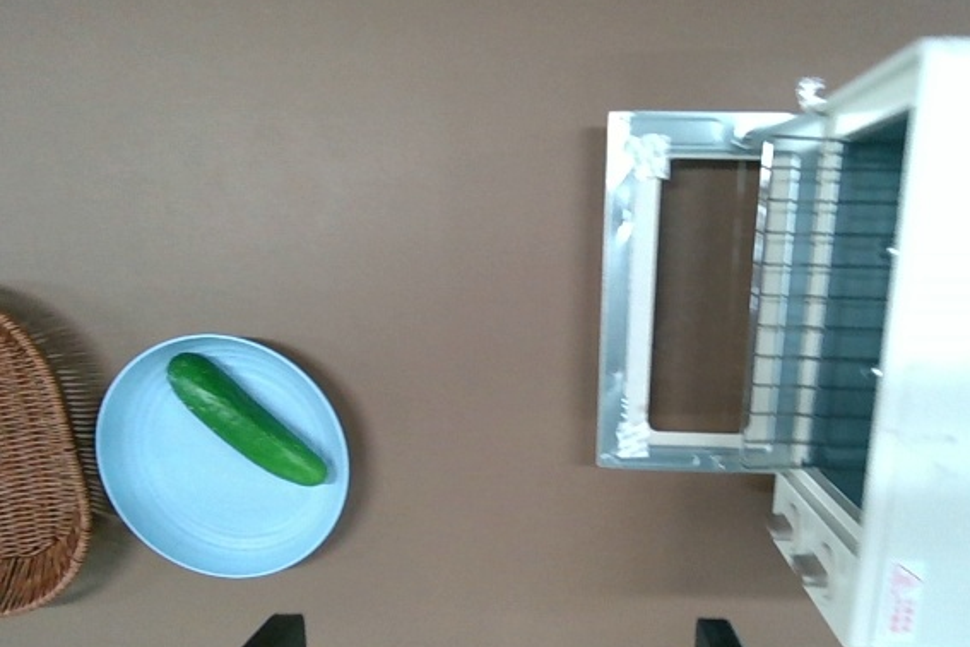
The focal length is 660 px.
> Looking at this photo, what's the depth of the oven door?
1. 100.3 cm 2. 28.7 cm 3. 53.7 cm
3
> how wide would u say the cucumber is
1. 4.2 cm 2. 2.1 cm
1
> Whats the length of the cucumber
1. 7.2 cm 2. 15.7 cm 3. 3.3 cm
2
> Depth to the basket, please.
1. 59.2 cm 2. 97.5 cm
1
